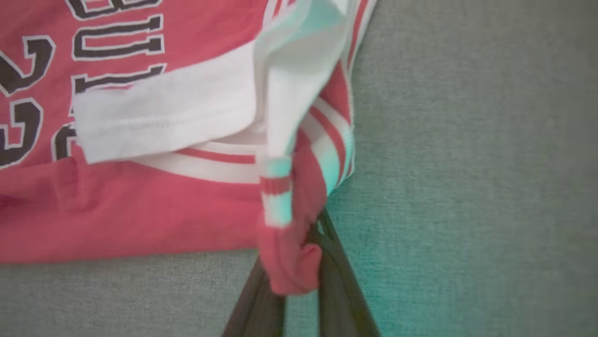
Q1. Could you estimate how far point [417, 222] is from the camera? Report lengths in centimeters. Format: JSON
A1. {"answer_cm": 11.4}

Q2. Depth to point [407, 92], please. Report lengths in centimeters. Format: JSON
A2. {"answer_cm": 12.0}

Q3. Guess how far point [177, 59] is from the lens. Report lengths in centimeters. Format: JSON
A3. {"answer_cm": 12.3}

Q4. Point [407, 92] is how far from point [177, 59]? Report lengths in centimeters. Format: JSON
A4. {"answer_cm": 12.5}

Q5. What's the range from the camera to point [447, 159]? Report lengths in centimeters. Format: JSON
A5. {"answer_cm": 11.5}

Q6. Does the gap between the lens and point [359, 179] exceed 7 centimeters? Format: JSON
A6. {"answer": true}

